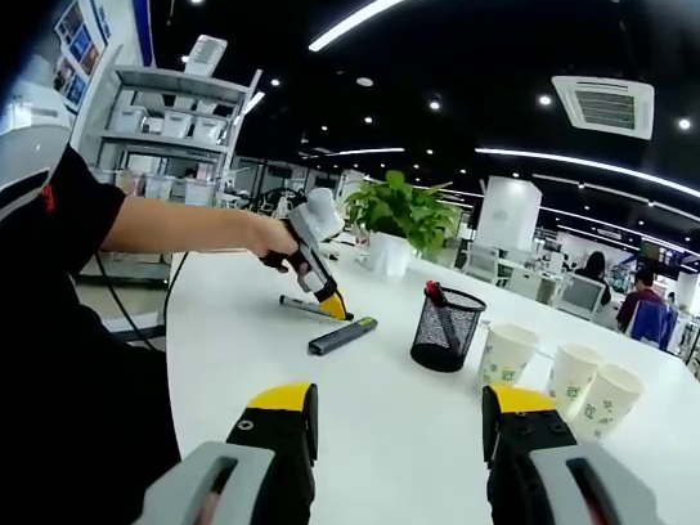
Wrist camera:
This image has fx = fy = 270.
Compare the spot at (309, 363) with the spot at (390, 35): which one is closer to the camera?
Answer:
The spot at (309, 363)
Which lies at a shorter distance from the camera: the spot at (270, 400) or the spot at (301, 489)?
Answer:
The spot at (301, 489)
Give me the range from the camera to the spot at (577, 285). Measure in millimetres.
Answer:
1853 mm
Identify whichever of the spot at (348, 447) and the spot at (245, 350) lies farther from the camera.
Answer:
The spot at (245, 350)
